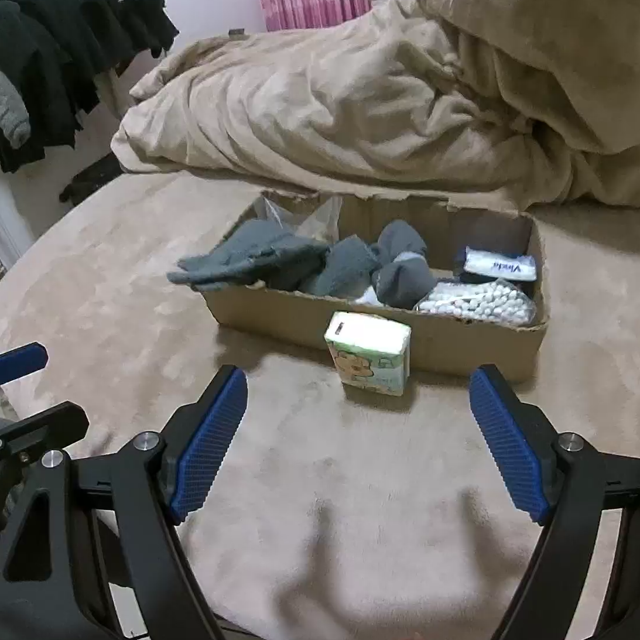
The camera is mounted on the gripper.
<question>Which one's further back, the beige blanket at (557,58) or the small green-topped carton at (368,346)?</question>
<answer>the beige blanket</answer>
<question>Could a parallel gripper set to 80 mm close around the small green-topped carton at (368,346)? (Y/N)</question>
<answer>Y</answer>
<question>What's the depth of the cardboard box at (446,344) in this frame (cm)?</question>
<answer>22.0 cm</answer>
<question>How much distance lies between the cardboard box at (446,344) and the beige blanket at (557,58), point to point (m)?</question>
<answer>0.276 m</answer>
